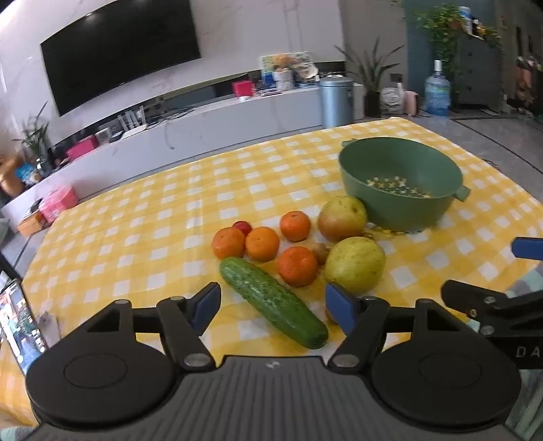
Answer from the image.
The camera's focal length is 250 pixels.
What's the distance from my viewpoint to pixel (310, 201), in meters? Around 0.419 meters.
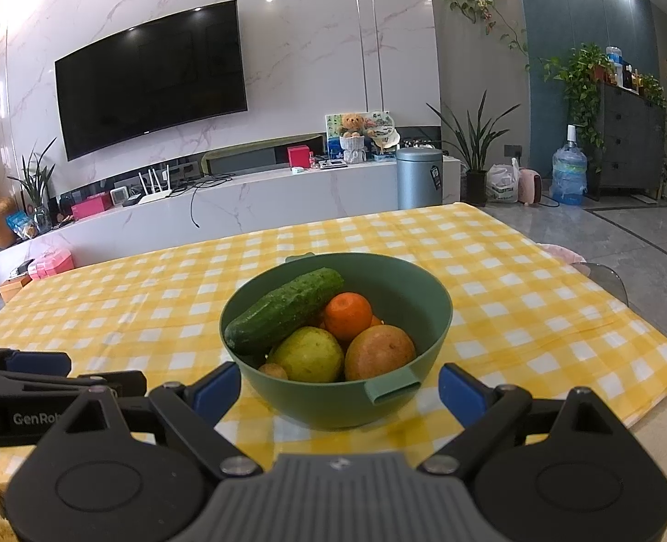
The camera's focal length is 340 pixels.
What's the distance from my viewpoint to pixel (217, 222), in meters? Around 1.798 meters.
